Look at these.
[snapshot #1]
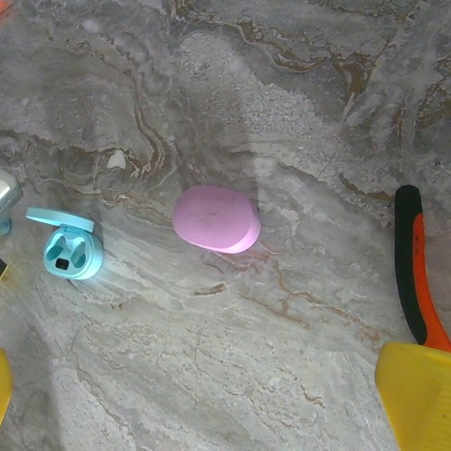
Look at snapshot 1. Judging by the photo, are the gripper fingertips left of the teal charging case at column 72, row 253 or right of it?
right
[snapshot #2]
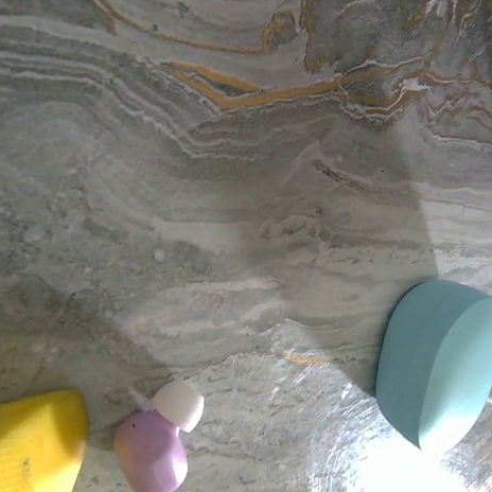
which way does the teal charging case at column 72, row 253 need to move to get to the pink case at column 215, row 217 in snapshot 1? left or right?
right
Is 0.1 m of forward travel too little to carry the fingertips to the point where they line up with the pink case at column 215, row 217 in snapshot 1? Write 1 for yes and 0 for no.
1
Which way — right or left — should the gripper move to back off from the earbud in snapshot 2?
right
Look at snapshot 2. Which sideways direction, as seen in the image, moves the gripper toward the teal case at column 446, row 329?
right
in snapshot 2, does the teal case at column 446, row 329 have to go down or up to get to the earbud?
down
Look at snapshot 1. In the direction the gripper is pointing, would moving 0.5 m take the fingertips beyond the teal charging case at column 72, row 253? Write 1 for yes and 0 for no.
1
